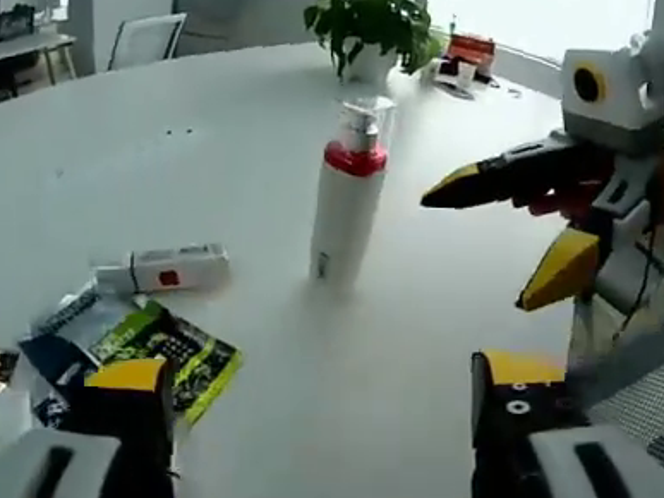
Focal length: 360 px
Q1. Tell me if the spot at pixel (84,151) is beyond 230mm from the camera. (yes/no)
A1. yes

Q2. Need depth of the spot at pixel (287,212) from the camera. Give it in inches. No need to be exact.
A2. roughly 16in

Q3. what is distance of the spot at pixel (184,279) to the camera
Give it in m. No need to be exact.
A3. roughly 0.29m

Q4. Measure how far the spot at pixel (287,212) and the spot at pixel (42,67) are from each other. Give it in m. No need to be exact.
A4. roughly 3.47m

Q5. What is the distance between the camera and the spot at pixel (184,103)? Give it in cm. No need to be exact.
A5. roughly 65cm

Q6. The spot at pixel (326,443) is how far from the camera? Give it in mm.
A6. roughly 212mm

